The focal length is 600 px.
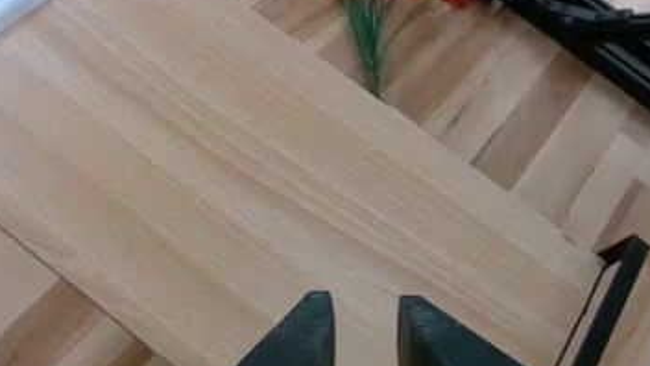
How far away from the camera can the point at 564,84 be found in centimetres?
62.3

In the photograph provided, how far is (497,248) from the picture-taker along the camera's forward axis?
34.1 cm

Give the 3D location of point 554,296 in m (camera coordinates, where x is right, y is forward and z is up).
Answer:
(0.129, 0.334, -0.064)

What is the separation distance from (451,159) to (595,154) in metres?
0.292

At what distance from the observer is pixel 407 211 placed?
13.36 inches

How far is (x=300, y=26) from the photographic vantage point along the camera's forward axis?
579 mm

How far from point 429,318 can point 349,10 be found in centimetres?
53.6

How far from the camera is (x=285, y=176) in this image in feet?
1.093

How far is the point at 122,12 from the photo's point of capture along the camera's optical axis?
14.20 inches

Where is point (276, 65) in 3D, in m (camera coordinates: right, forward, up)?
(-0.030, 0.367, 0.071)

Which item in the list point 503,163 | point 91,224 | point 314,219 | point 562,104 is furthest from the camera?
point 562,104

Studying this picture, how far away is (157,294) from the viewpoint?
28.8cm

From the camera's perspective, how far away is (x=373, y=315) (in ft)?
1.006

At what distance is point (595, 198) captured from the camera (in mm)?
561

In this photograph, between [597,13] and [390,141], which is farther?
[597,13]

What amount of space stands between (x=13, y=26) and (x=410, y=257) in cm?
25.8

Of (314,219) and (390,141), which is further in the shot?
(390,141)

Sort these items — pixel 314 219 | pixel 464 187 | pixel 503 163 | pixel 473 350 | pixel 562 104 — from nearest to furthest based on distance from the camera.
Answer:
pixel 473 350, pixel 314 219, pixel 464 187, pixel 503 163, pixel 562 104

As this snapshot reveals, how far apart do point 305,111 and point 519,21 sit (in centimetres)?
38.9

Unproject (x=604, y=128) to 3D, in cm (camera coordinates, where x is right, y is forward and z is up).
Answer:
(28.1, 60.6, 5.4)

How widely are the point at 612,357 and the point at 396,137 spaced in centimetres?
28.9

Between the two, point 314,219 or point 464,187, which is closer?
point 314,219

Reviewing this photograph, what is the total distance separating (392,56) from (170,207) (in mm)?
340
